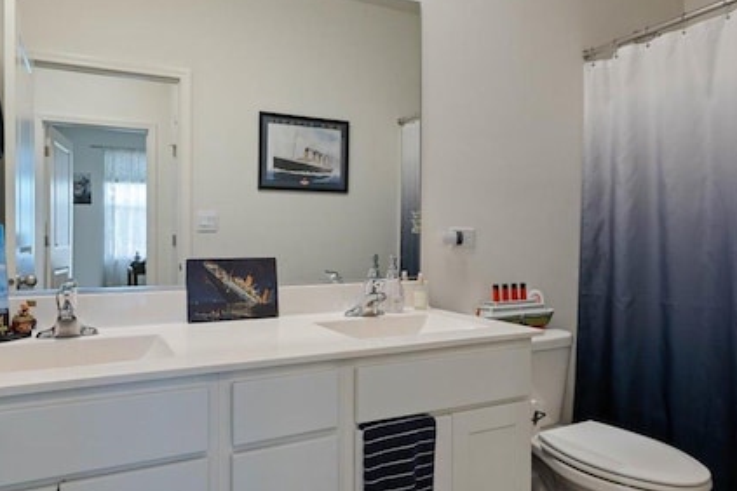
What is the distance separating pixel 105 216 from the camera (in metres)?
1.44

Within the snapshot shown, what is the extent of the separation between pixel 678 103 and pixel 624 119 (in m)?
0.20

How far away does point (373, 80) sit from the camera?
6.36 feet

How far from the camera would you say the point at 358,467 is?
4.12 ft

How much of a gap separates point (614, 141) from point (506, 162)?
0.53m

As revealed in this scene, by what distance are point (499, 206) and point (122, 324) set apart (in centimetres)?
155

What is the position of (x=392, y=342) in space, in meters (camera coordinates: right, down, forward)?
(0.06, 0.26, 1.34)

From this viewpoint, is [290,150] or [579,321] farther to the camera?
[579,321]

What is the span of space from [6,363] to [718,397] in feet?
7.83

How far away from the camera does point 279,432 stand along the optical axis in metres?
1.14

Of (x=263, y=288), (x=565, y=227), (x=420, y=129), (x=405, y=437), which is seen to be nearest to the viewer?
(x=405, y=437)

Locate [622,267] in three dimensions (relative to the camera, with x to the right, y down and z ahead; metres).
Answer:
(1.08, 0.10, 2.35)

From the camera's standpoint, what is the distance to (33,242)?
1341 mm

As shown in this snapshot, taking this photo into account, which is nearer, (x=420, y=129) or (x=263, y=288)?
(x=263, y=288)

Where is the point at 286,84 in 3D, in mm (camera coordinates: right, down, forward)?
(-291, -557, 1757)

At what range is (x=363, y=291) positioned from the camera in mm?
1887

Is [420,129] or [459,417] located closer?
[459,417]

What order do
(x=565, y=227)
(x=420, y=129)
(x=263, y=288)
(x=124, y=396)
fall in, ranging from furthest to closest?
(x=565, y=227) > (x=420, y=129) > (x=263, y=288) > (x=124, y=396)

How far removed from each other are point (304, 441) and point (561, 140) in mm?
1849

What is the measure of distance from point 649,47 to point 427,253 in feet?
4.19

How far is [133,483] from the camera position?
0.96 m

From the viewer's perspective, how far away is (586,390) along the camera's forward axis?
244cm

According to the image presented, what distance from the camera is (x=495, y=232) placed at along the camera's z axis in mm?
2204
